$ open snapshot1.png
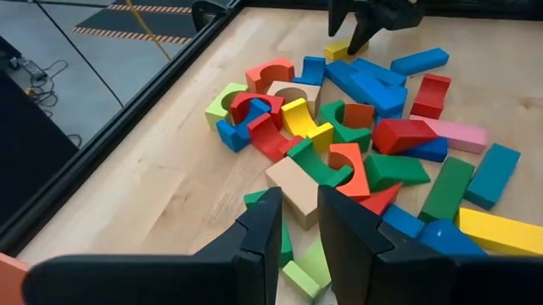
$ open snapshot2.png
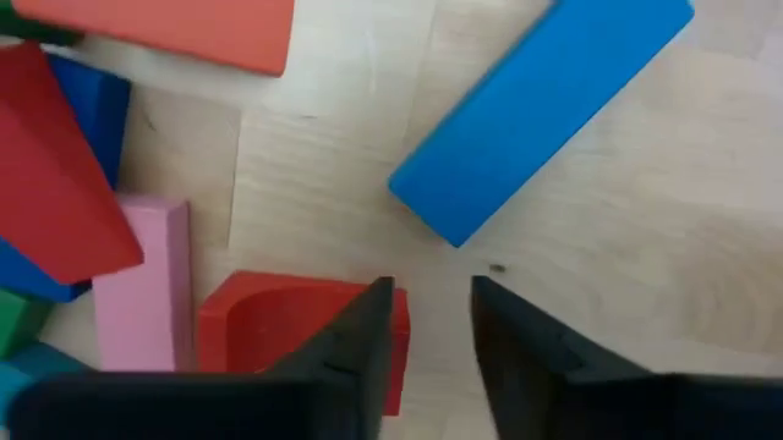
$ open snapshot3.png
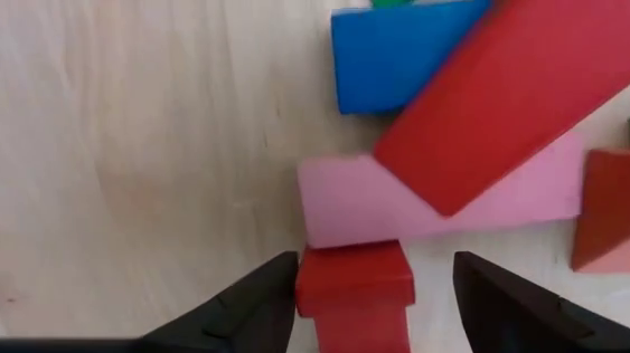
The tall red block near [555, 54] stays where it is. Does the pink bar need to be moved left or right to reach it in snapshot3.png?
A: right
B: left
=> A
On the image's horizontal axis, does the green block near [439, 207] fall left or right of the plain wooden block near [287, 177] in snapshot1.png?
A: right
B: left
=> A
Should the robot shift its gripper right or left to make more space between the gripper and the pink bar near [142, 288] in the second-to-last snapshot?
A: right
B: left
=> A
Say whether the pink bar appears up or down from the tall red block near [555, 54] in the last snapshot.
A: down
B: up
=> A
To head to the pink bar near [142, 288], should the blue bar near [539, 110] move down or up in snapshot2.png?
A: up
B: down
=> B
